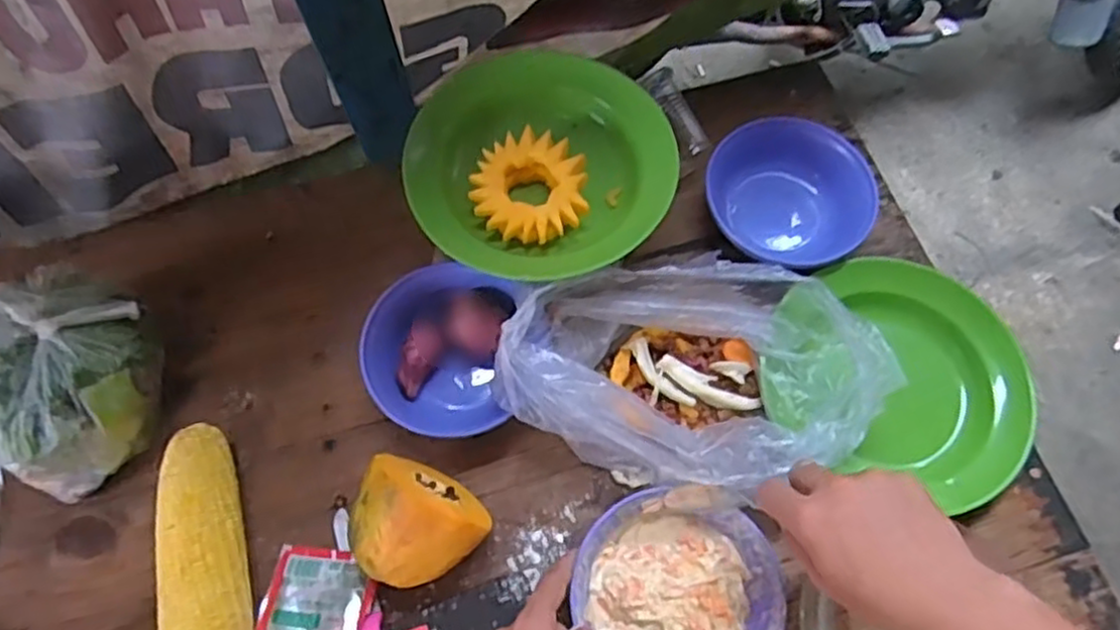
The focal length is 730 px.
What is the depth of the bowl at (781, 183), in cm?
67.6
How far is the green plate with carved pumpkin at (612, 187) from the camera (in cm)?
59.4
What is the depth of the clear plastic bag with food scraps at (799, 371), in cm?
57.6
